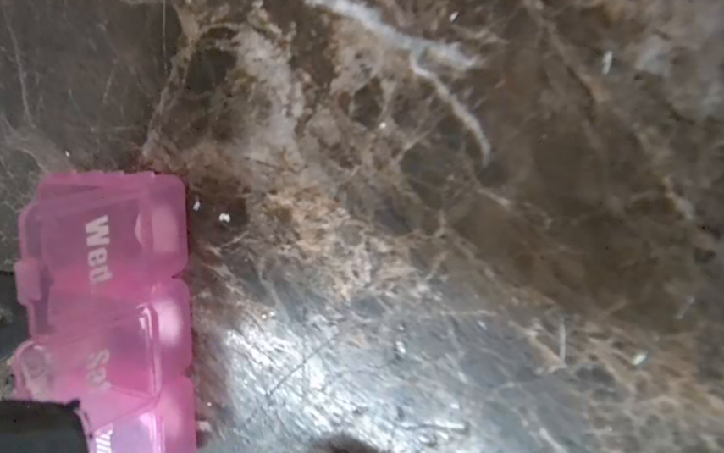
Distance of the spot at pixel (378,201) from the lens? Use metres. It's 0.142 m away.
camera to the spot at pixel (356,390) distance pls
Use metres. Maybe 0.152 m.
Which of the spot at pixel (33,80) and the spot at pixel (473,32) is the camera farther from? It's the spot at pixel (33,80).
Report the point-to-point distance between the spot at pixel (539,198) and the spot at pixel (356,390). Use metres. About 0.061 m, straight-line.
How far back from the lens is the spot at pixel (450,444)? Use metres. Maybe 0.148 m.
